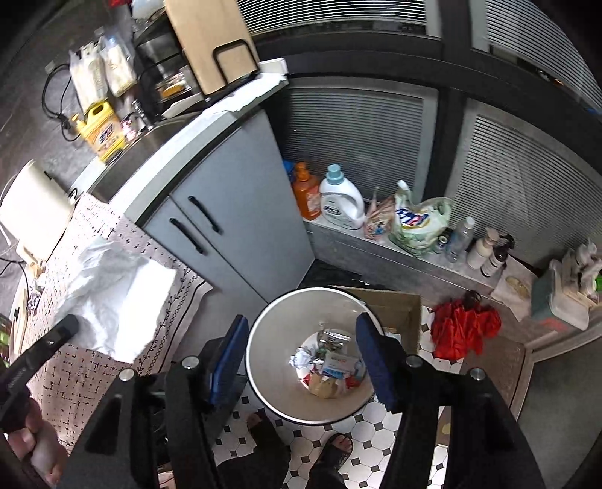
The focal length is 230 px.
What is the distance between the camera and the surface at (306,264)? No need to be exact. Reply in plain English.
From the viewpoint of this photo, the surface at (306,264) is 110 centimeters away.
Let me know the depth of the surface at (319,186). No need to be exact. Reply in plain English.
The camera sees the surface at (319,186) at a depth of 82 centimeters.
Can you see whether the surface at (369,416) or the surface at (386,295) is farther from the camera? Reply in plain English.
For the surface at (369,416) versus the surface at (386,295), the deeper object is the surface at (369,416).
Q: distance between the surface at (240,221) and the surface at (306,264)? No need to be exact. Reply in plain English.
From the surface at (240,221) to the surface at (306,264) it is 54 centimeters.
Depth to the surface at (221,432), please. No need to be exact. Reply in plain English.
In camera coordinates, the surface at (221,432) has a depth of 87 centimeters.
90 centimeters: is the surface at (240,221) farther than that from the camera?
no
